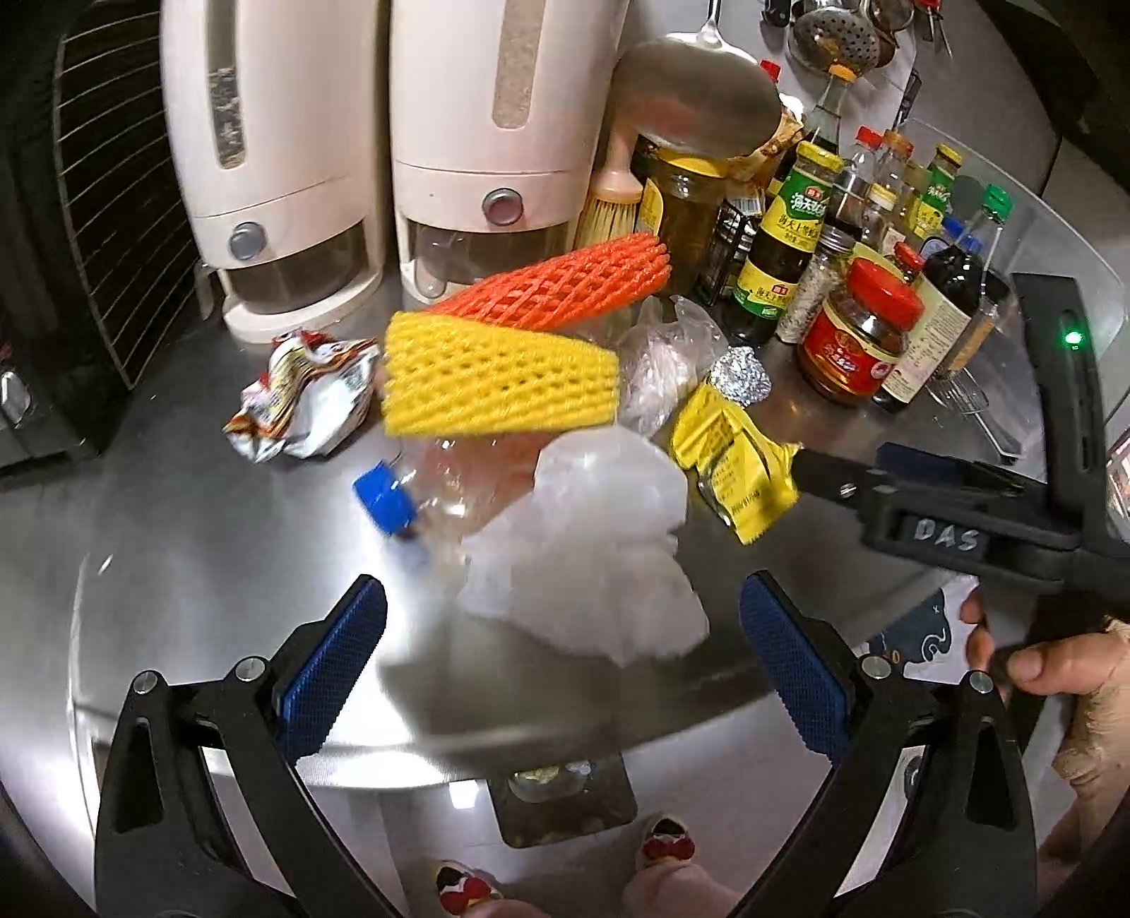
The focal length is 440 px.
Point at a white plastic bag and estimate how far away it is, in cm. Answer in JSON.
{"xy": [578, 565], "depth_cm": 15.3}
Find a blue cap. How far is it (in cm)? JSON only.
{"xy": [390, 505], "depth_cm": 17.2}
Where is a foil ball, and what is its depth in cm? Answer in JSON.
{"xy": [739, 374], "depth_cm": 26.3}
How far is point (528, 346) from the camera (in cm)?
16.1
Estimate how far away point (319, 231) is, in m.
0.233
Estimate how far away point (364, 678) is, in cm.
15.9
